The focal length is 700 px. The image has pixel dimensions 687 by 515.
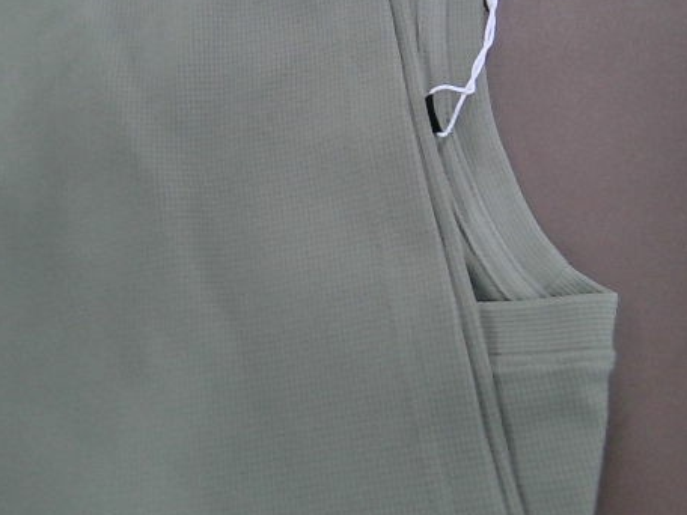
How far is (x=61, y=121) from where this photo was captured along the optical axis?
27.8 cm

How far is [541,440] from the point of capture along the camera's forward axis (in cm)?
23.8

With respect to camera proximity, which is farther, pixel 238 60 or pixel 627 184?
pixel 238 60

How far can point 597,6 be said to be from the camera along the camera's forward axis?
10.66 inches

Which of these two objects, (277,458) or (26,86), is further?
(26,86)

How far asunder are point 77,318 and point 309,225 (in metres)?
0.095

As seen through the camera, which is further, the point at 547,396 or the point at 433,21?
the point at 433,21

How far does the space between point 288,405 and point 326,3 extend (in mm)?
159

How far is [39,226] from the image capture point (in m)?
0.270

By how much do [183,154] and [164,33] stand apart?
0.054 metres

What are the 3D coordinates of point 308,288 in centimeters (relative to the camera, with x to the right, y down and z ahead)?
(-1.3, 1.1, 25.5)

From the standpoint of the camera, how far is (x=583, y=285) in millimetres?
248

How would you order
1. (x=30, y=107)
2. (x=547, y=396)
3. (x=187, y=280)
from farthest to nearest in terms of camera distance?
(x=30, y=107) → (x=187, y=280) → (x=547, y=396)

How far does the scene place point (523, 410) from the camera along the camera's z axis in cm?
23.9

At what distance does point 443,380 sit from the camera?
240 millimetres

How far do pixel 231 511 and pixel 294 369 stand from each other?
52 millimetres

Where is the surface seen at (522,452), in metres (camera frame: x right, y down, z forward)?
(0.060, 0.065, 0.239)

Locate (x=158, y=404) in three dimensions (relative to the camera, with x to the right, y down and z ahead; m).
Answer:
(-0.066, 0.053, 0.250)

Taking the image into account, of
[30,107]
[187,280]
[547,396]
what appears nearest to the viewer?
[547,396]

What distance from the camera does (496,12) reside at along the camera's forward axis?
0.275 metres

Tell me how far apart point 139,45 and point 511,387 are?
0.647ft

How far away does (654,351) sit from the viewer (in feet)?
0.798

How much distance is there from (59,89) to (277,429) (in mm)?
165
